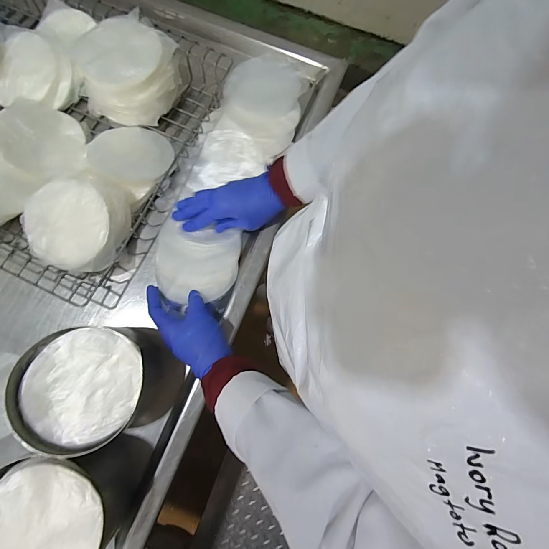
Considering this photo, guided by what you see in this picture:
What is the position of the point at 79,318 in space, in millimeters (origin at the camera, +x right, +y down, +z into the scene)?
(-290, 66, 493)

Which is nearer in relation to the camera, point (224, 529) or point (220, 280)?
point (220, 280)

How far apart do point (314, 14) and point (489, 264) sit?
5.505ft

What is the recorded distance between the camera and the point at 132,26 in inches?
20.21

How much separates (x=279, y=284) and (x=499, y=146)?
218 millimetres

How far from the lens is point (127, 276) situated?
51.0 cm

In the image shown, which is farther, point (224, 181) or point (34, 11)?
point (34, 11)

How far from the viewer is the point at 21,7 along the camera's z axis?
59.9cm

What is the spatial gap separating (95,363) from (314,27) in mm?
1532

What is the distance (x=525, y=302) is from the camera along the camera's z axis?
10.0 cm

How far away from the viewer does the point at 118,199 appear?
1.514 feet

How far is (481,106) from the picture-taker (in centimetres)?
11.0

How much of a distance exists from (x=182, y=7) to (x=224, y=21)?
0.079 metres

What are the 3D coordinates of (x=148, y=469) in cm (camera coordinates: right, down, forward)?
(-17.3, 26.7, 45.3)

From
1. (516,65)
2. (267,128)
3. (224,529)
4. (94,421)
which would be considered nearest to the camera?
(516,65)

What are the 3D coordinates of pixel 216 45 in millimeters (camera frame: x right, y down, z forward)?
(-99, -387, 561)

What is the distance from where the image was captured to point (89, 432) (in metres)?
0.373

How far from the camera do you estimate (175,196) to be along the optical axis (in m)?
0.535

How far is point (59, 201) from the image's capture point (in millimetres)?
461

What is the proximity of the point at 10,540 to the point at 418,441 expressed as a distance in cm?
43.7

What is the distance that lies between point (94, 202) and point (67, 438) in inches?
11.58

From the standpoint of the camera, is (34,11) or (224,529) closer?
(34,11)

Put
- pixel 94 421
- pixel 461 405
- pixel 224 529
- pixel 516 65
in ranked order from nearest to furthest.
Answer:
pixel 516 65, pixel 461 405, pixel 94 421, pixel 224 529
